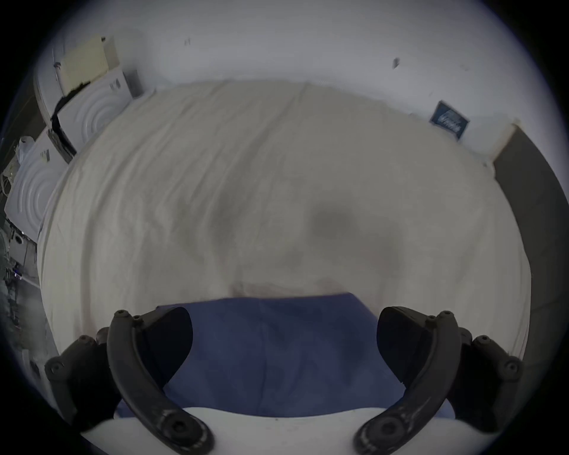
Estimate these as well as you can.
**In the actual world, the point at (236, 209) is how far from the point at (227, 192)?
1. 24 mm
2. 36 mm**
1

**Determine the additional camera distance of the point at (148, 187) over the point at (149, 235).
1. 56 mm
2. 30 mm
3. 15 mm**
2

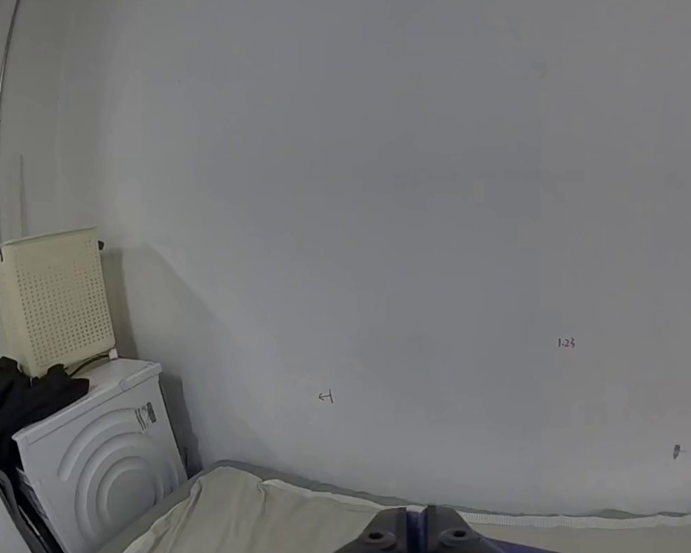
**In the actual world, the point at (389, 272) is how far from the point at (294, 448)?
1. 360 mm
2. 654 mm**
2

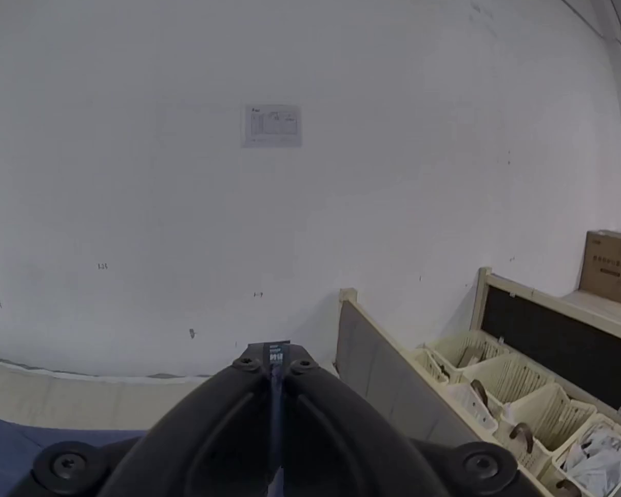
**In the actual world, the point at (209, 264) is how far from the point at (353, 194)?
1. 618 mm
2. 343 mm**
1

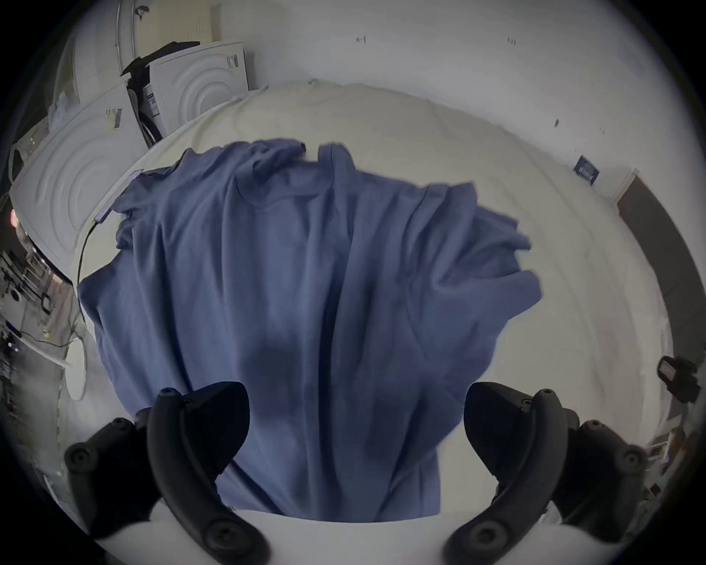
**In the actual world, the point at (305, 155) is how far from the point at (339, 121)?
1. 231 mm
2. 114 mm**
2

